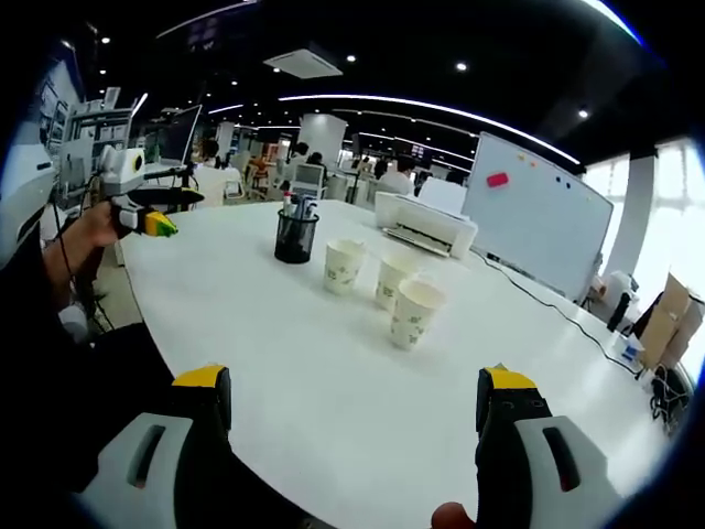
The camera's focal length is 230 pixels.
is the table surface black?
No, it's white.
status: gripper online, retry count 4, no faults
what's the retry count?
The retry count is 4.
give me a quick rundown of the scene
A white table in a busy open-plan office holds patterned paper cups, a black mesh pen holder and a white printer, with a whiteboard behind. Two gripper jaws with yellow tips show at the bottom, and another gripper is visible at the left. People and desks fill the background under a dark ceiling with strip lights.
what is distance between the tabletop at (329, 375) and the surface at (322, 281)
8.8 in
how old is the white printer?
Can't tell the printer's age from a photo.
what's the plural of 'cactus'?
It's 'cacti', though 'cactuses' is also accepted.
